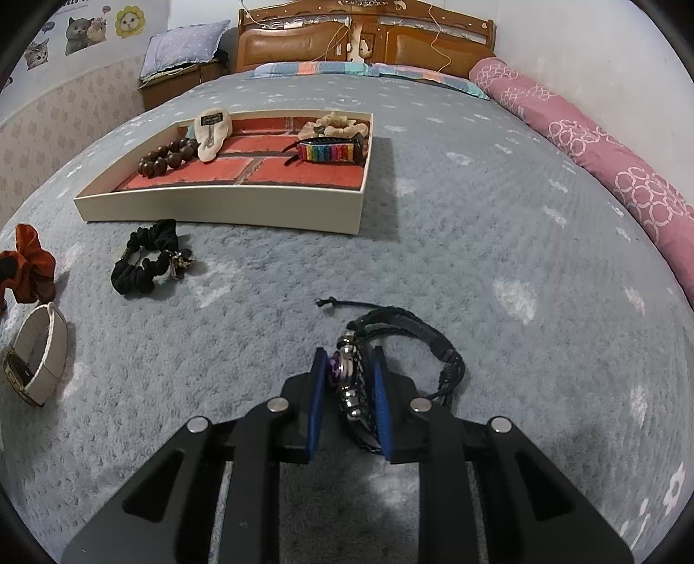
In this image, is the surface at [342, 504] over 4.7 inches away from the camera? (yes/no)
no
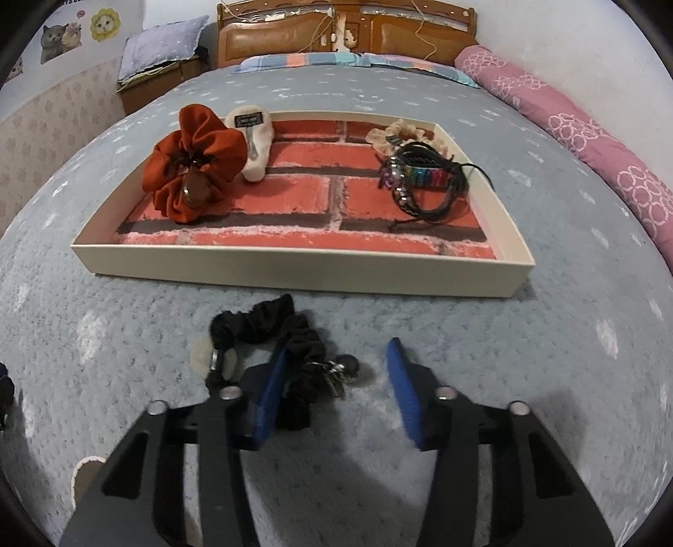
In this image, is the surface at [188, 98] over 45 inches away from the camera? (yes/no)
no
